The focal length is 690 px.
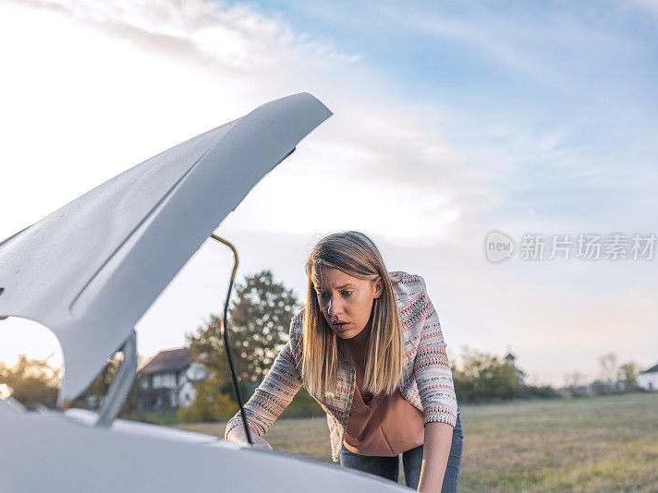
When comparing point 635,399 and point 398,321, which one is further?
point 635,399

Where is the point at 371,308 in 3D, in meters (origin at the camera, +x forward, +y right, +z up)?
(2.31, 0.14, -0.21)

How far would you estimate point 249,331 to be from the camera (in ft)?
45.0

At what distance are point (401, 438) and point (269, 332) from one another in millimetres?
11382

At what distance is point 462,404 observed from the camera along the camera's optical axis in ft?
57.0

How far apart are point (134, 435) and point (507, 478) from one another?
7.25 metres

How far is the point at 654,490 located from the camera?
6863 millimetres

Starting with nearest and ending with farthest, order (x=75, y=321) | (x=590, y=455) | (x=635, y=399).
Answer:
1. (x=75, y=321)
2. (x=590, y=455)
3. (x=635, y=399)

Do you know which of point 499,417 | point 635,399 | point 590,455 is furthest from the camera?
point 635,399

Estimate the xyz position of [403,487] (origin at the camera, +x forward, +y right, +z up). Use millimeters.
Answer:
(1323, 143, -464)

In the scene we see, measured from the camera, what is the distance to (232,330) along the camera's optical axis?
45.4 ft

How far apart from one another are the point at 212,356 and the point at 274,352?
2315 millimetres

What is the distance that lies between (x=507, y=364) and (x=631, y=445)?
28.2ft

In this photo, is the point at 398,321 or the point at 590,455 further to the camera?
the point at 590,455

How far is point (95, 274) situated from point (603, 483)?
7.59m

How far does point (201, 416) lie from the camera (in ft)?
41.6

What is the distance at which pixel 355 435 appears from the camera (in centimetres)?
261

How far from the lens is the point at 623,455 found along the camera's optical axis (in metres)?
9.20

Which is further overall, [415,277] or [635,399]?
[635,399]

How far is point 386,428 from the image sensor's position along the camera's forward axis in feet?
8.32

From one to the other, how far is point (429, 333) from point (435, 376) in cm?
19

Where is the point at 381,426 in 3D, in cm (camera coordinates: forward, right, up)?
(253, 19, -66)

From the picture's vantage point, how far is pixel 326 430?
11586 mm
